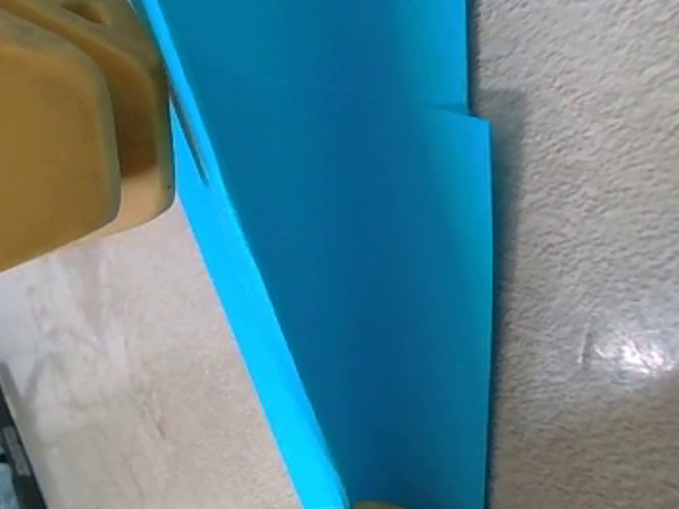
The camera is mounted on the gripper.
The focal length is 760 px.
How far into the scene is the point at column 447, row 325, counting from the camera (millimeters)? Roughly 77 mm.
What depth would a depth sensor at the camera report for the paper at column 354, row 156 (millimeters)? About 75 mm.
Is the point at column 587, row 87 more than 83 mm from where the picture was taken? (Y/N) N
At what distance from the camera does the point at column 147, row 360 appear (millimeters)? The depth is 186 mm.
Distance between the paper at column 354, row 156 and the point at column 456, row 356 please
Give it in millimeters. I'd say 23 mm.
